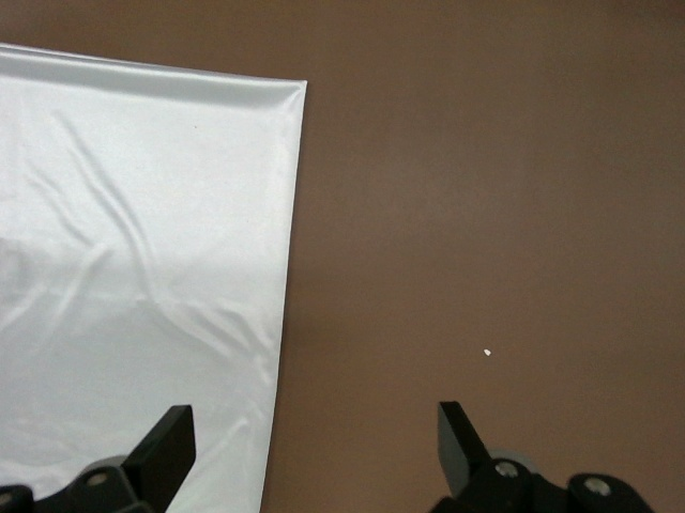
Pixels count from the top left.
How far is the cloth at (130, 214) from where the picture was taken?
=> 584 millimeters, roughly.
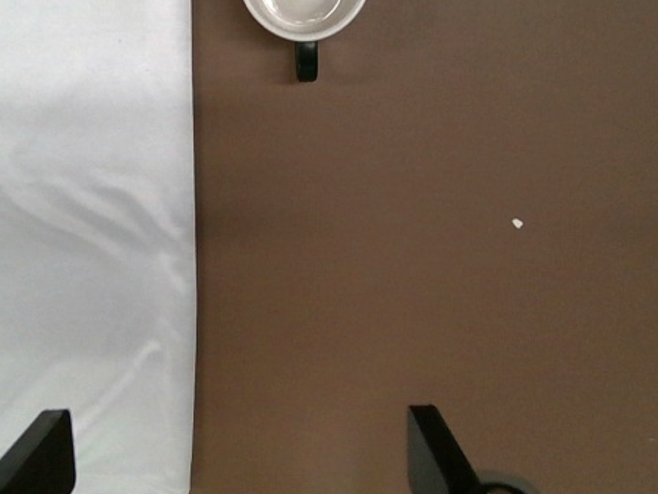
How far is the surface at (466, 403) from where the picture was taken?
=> 614 millimeters, roughly.
